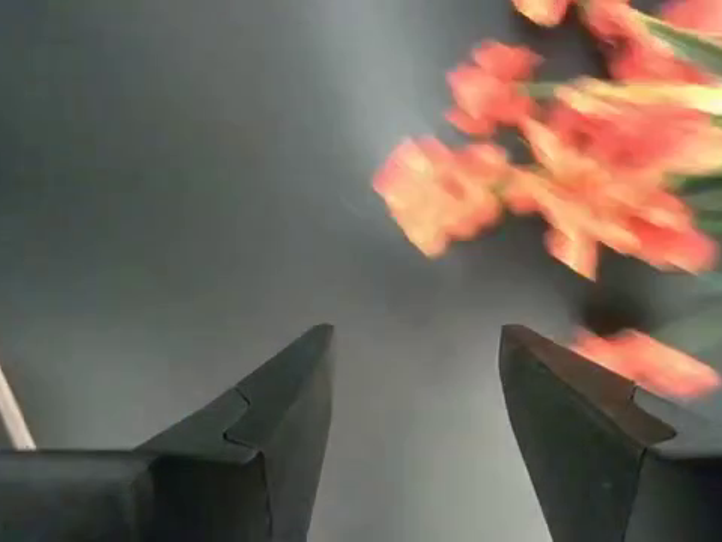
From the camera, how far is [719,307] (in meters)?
0.15

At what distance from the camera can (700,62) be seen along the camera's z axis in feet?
0.44

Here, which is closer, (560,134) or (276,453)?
(276,453)

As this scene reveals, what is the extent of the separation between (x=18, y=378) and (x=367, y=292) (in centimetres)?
19.5

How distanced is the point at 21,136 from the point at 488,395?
0.804ft

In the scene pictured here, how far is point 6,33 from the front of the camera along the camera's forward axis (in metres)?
0.24

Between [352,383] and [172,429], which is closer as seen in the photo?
[172,429]

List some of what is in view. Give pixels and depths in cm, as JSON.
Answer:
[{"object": "coral blossoms", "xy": [581, 166], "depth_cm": 14.7}]

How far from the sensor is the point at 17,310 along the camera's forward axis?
9.96 inches

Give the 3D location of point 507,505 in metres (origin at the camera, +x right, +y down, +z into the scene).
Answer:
(0.056, 0.089, 0.184)

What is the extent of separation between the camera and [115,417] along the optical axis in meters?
0.24

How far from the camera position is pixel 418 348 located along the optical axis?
189 mm

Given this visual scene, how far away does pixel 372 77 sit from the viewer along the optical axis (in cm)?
18.4

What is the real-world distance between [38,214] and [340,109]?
0.16 m

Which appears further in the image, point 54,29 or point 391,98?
point 54,29

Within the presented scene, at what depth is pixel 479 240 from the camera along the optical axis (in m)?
0.18

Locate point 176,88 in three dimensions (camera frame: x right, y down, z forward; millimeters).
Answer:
(-78, -78, 211)

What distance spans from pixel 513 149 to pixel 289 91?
9.0cm
